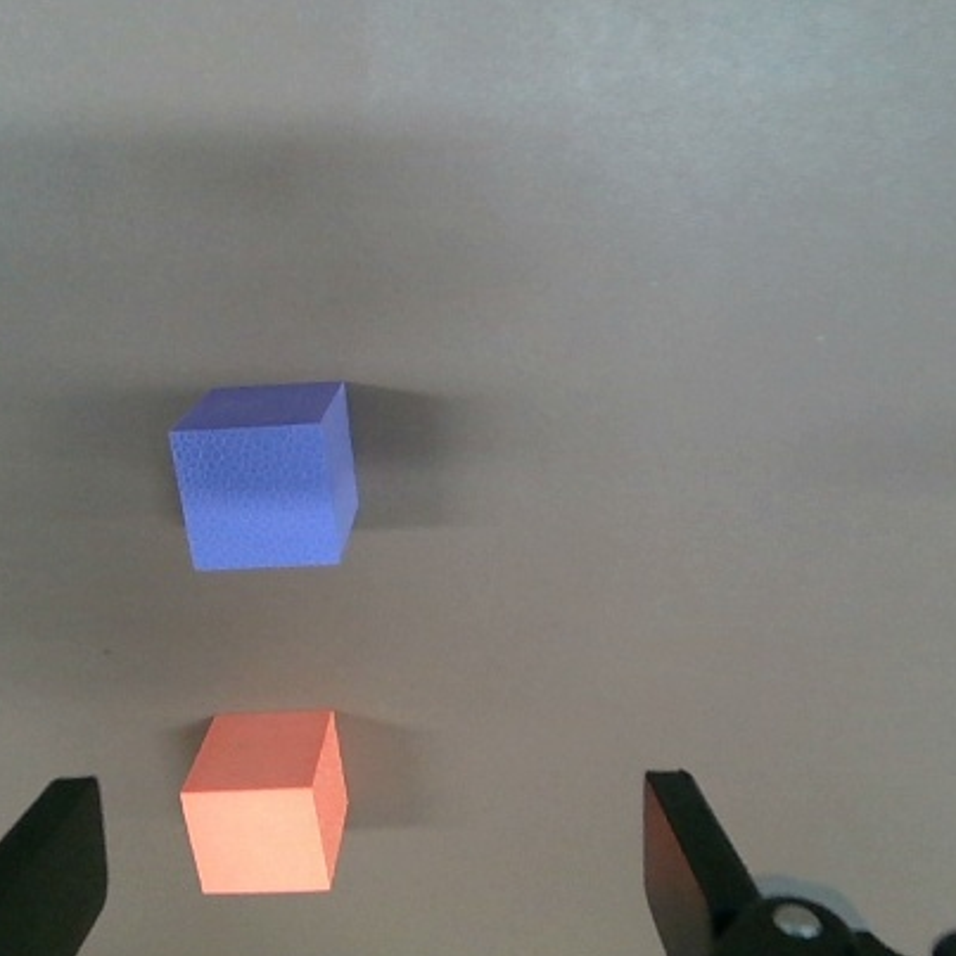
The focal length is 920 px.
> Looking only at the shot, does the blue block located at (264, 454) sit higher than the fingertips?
yes
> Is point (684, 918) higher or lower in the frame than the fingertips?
lower
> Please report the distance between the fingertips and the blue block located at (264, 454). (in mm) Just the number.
204
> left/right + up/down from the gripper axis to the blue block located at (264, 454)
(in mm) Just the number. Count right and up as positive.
[-52, 39]
